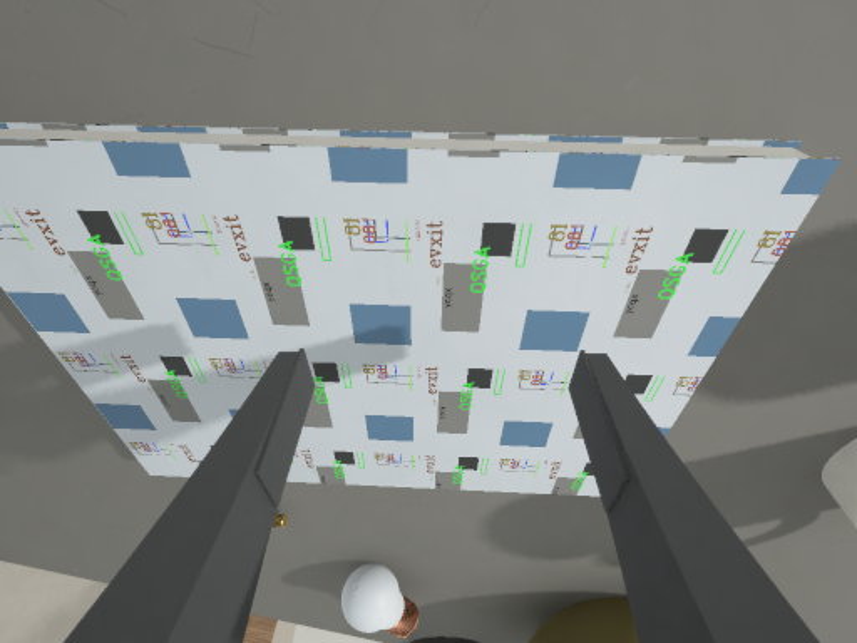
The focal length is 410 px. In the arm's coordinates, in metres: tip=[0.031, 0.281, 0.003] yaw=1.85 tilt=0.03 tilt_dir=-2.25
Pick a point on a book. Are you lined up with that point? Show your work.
Book: at (389, 283)
Where the gripper would land: (442, 298)
Gap right in the picture ≈ -0.017 m
Gap up in the picture ≈ 0.006 m
Picture right, in the arm's axes = (cos(yaw), sin(yaw)) = (cos(1.85), sin(1.85)) = (-0.276, 0.961)
Picture up, in the arm's axes = (-sin(yaw), cos(yaw)) = (-0.961, -0.276)
Move = gap right × picture right + gap up × picture up = -0.017 × (-0.276, 0.961) + 0.006 × (-0.961, -0.276) = (-0.001, -0.018) m
Goal = tip + move = (0.031, 0.281) + (-0.001, -0.018) = (0.030, 0.263) m
Length of the move = √((-0.001)² + (-0.018)²) = 0.018 m
Lined up (within 0.02 m)? 0.018 < 0.02, so yes
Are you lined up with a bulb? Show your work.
Bulb: at (377, 601)
Where the gripper would land: (442, 298)
Gap right in the picture ≈ -0.044 m
Gap up in the picture ≈ -0.247 m
Picture right, in the arm's axes = (cos(yaw), sin(yaw)) = (cos(1.85), sin(1.85)) = (-0.276, 0.961)
Picture up, in the arm's axes = (-sin(yaw), cos(yaw)) = (-0.961, -0.276)
Move = gap right × picture right + gap up × picture up = -0.044 × (-0.276, 0.961) + (-0.247) × (-0.961, -0.276) = (0.250, 0.026) m
Goal = tip + move = (0.031, 0.281) + (0.250, 0.026) = (0.281, 0.307) m
Length of the move = √(0.250² + 0.026²) = 0.251 m
Lined up (within 0.02 m)? 0.251 ≥ 0.02, so no
